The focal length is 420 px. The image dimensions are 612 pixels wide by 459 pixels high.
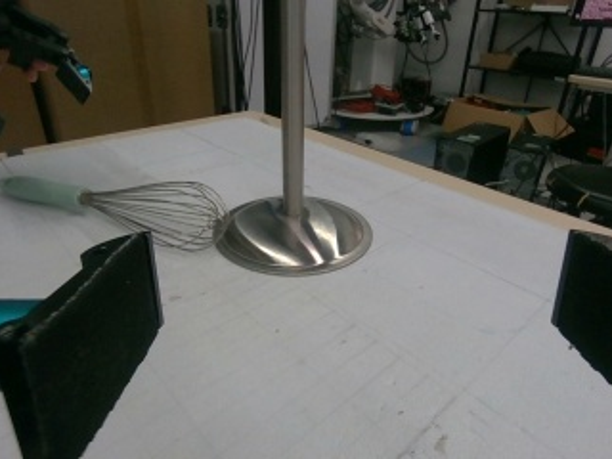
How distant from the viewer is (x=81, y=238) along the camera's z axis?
1.235ft

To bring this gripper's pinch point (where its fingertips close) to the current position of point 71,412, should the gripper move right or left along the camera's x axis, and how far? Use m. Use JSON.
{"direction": "left", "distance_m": 0.047}

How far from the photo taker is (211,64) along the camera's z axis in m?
2.008

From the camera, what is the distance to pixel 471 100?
2635 millimetres

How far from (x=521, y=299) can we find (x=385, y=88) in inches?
112.79

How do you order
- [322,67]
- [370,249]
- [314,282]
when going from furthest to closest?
[322,67], [370,249], [314,282]

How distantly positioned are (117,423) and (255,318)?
0.336 ft

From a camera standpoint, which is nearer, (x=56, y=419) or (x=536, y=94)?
(x=56, y=419)

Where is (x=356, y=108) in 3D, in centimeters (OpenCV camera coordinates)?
(36.1, -86.1, 294.1)

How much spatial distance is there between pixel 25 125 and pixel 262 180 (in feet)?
5.791

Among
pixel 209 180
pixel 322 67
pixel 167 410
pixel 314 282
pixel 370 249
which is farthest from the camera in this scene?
pixel 322 67

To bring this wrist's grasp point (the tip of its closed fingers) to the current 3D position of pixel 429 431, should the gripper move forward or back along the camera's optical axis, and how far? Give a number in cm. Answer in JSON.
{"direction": "forward", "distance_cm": 9.6}

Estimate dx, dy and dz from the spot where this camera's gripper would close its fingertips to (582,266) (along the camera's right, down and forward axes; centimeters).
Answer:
(4.2, -0.1, -3.4)

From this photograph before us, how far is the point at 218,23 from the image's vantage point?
1935mm

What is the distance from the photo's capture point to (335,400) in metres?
0.225

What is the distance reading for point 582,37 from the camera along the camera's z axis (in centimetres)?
254.8

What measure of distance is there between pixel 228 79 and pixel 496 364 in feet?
6.487

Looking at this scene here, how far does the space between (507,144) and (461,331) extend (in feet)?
5.864

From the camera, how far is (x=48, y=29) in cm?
39.9

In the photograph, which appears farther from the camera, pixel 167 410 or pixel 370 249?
pixel 370 249

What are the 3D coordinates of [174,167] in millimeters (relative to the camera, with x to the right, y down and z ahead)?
(-169, -80, 539)

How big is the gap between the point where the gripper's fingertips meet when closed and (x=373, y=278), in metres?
0.221

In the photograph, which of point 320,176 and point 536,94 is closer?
point 320,176

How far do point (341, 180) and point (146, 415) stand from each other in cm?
35.6

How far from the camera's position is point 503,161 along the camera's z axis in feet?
6.060

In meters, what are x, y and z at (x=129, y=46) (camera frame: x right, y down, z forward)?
(-0.758, -0.783, 1.780)

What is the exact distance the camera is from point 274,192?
1.559ft
